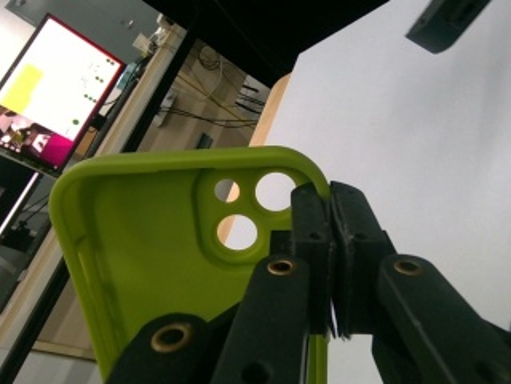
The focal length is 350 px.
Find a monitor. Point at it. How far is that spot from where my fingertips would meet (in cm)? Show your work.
Where the fingertips would meet: at (317, 214), depth ~ 11.4 cm
Monitor: at (43, 104), depth ~ 154.9 cm
Ahead = object depth - fingertip depth = 154.9 - 11.4 = 143.5 cm
Right of the fingertips ~ -111.2 cm
Down from the fingertips ~ -39.7 cm
Distance = sqrt(ahead**2 + right**2 + down**2) = sqrt(143.5**2 + (-111.2)**2 + (-39.7)**2) = 185.8 cm
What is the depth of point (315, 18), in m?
1.508
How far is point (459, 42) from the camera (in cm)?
33.9
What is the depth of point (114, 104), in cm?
173.5
